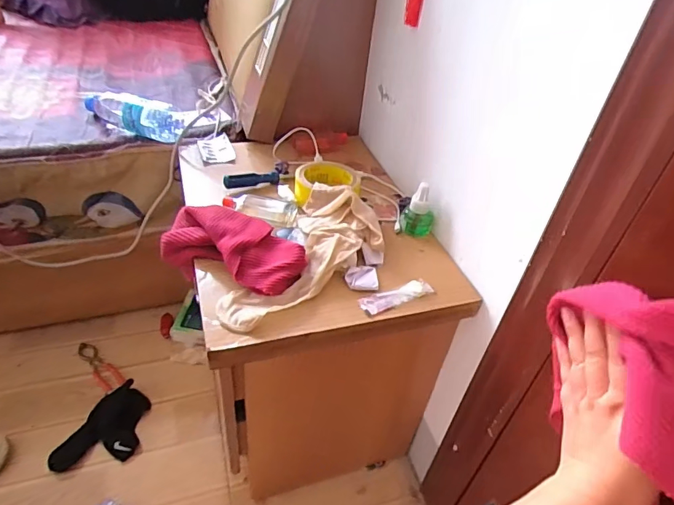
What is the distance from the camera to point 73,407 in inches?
37.75

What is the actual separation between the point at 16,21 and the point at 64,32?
9.8 cm

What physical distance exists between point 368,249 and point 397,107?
10.56 inches

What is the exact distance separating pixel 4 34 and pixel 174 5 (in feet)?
1.401

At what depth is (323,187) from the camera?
65.4 cm

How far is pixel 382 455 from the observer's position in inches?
34.35

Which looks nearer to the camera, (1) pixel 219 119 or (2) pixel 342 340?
(2) pixel 342 340

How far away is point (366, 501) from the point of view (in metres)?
0.835

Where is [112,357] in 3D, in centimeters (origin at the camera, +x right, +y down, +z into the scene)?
(-51.3, 24.1, 105.3)

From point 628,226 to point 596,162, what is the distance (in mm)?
62

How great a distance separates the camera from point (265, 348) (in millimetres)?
504

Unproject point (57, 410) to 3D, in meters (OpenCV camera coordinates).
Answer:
(-0.571, 0.323, 0.939)

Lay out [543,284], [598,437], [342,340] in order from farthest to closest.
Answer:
[342,340], [543,284], [598,437]

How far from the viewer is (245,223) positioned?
59.5 centimetres

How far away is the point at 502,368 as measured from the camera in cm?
53.5

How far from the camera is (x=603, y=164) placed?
37.7cm

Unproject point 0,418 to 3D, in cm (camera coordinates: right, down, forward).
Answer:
(-67.2, 33.2, 91.8)

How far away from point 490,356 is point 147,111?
2.163ft

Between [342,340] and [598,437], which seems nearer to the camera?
[598,437]

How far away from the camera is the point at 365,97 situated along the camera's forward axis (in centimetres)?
85.7

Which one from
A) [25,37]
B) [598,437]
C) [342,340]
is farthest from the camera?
[25,37]

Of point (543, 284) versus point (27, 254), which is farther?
point (27, 254)

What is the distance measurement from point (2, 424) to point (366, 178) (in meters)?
0.860
